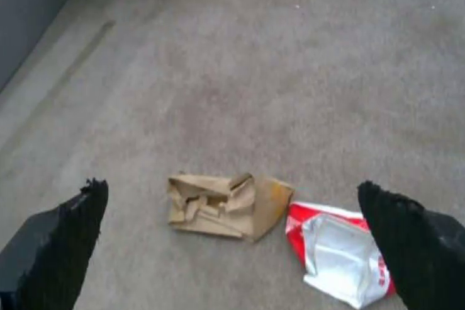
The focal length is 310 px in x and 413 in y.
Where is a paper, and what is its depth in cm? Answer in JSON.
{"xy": [243, 205], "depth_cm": 40.7}
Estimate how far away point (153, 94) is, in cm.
67.4
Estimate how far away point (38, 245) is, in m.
0.084
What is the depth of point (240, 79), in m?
0.638
